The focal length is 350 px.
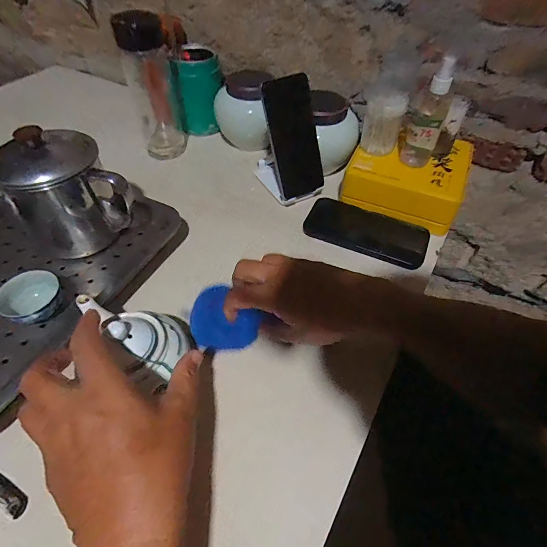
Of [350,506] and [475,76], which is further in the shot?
[475,76]

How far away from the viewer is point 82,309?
1.139 ft

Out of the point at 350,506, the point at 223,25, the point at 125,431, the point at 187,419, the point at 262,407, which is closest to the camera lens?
the point at 125,431

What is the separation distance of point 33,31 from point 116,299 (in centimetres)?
79.1

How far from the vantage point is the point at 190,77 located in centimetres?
59.6

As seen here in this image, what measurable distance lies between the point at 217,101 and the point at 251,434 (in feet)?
1.751

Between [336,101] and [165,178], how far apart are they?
1.027 ft

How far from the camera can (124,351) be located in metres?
0.298

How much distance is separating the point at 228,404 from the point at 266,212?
0.283 metres

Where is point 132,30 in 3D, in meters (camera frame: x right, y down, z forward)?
(-0.196, -0.338, 0.490)

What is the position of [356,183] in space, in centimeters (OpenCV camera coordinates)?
(11.9, -12.9, 50.4)

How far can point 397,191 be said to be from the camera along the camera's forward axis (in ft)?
1.603

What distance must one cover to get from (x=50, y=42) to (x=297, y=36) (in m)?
0.630

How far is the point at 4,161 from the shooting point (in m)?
0.369

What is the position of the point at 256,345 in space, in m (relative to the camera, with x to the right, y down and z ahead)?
(-0.019, 0.078, 0.385)

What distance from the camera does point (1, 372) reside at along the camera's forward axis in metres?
0.343

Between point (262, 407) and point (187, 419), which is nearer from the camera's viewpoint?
point (187, 419)

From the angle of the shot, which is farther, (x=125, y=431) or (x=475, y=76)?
(x=475, y=76)

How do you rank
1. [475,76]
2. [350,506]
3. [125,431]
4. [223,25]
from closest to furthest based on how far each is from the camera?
[125,431]
[350,506]
[475,76]
[223,25]

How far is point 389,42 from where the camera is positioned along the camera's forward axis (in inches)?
21.04

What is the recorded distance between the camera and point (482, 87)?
522mm

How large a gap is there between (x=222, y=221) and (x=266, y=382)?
0.282 metres

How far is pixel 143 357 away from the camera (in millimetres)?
305
